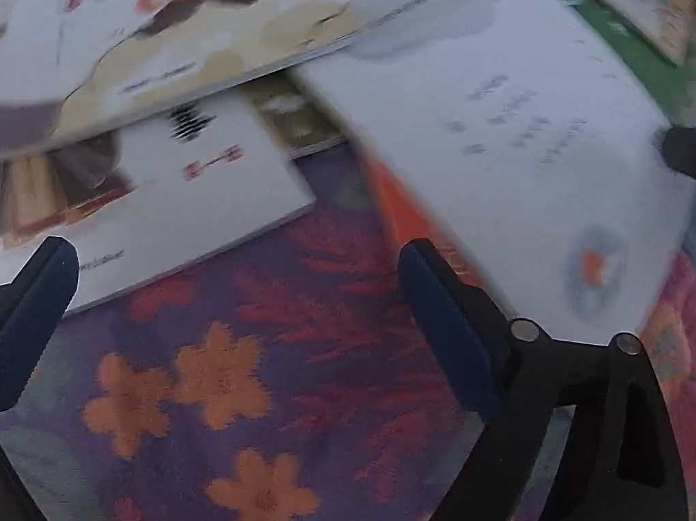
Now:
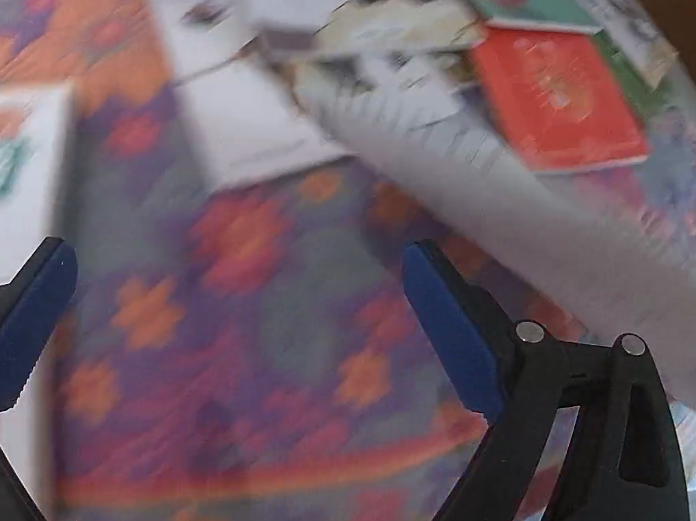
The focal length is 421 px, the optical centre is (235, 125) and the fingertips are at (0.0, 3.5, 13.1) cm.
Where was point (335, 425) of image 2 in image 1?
out of view
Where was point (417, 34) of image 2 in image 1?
[224, 63]
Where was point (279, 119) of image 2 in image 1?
out of view
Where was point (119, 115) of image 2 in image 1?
out of view
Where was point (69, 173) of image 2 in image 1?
out of view
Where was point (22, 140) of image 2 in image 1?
out of view
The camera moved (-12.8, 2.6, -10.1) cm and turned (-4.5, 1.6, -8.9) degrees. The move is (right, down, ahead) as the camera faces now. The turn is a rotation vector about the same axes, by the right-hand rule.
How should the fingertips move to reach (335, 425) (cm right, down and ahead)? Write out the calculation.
In image 1: out of view, so can't triangulate
Depth by eye ~ 13.9 cm
Right of the camera ~ 4.2 cm
Down from the camera ~ 12.5 cm
Offset = (right, down, depth) - fingertips = (4.2, 12.5, 13.9) - (0.0, 3.5, 13.1) = (4.2, 9.0, 0.8) cm
If I closed now, would that point be between the fingertips? no
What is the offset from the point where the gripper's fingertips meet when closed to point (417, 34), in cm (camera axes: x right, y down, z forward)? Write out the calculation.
In image 1: (224, 63)
Lens distortion: too large to triangulate
Depth by eye ~ 26.0 cm
Right of the camera ~ 12.3 cm
Down from the camera ~ -6.1 cm
Offset = (right, down, depth) - fingertips = (12.3, -6.1, 26.0) - (0.0, 3.5, 13.1) = (12.3, -9.6, 12.9) cm
If I closed now, would that point be between the fingertips? no
